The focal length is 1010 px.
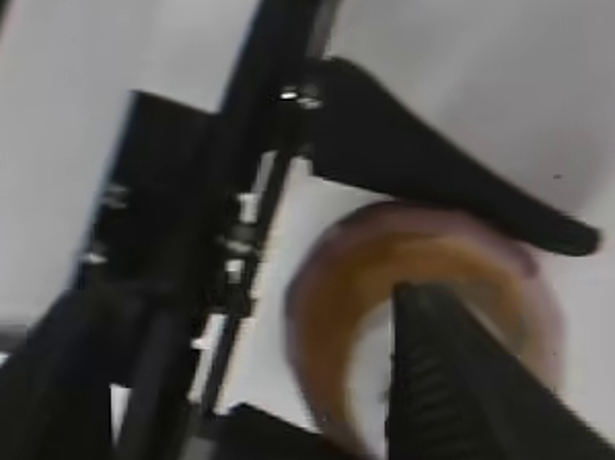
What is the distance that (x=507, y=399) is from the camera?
0.305ft

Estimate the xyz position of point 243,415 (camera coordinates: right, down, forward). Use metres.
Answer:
(-0.014, 0.040, 0.222)

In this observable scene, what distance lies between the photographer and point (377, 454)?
0.674ft

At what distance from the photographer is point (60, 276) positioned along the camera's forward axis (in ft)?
0.474

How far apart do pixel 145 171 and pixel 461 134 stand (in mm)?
202

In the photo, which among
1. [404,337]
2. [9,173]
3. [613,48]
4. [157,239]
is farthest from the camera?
[613,48]

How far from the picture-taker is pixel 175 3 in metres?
0.383

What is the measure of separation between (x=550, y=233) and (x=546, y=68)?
0.531 ft

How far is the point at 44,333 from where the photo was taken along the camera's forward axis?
103 millimetres

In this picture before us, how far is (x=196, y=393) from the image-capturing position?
222 mm

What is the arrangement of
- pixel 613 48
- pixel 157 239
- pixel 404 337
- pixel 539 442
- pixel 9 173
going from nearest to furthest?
1. pixel 539 442
2. pixel 404 337
3. pixel 9 173
4. pixel 157 239
5. pixel 613 48

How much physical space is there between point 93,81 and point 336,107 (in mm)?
75

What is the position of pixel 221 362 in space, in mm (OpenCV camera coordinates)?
(-18, 27, 210)

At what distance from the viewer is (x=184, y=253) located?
7.38 inches

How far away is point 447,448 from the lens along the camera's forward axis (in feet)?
0.316

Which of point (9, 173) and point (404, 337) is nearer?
point (404, 337)

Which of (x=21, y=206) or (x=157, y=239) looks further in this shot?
(x=157, y=239)

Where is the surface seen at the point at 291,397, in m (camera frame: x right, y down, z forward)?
(-0.006, 0.063, 0.387)

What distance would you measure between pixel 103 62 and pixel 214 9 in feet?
0.798

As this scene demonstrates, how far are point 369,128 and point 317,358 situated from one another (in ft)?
0.159

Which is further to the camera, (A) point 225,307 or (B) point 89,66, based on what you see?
(A) point 225,307

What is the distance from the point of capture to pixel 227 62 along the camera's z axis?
0.382m

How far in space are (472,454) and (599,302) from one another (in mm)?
298
